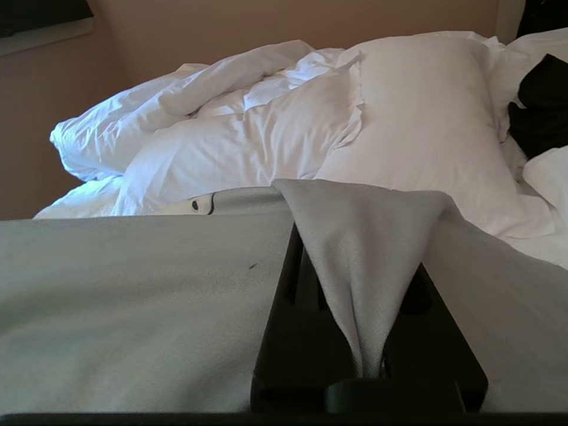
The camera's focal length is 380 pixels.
Operator: Is the spot at pixel [425, 46] nearer to the camera than the spot at pixel [292, 55], or the other way round?
Robot: spot at pixel [425, 46]
Operator: Determine whether the spot at pixel [550, 66] or the spot at pixel [366, 142] is closer to the camera.
Robot: spot at pixel [366, 142]
Operator: Nearer to camera: the spot at pixel [454, 68], or the spot at pixel [57, 22]?
Robot: spot at pixel [454, 68]
Operator: Compute the depth of the spot at pixel [538, 135] in camera coordinates. Report lengths in centimeters. Digits only.
Robot: 78.7
Operator: Please give distance of the spot at pixel [292, 55] from the spot at pixel [550, 66]. Report lengths in centimeters. Digits only.
Robot: 105.0
